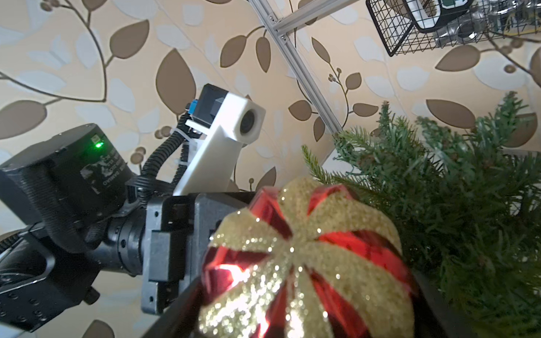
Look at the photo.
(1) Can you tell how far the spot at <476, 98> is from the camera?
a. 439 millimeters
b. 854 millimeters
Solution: a. 439 millimeters
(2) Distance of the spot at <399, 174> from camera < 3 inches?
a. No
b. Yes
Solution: a. No
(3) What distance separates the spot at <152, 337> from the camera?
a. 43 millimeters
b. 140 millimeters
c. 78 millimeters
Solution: c. 78 millimeters
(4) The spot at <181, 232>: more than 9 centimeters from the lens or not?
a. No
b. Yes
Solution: b. Yes
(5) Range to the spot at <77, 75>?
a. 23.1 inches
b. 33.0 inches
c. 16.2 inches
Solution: a. 23.1 inches
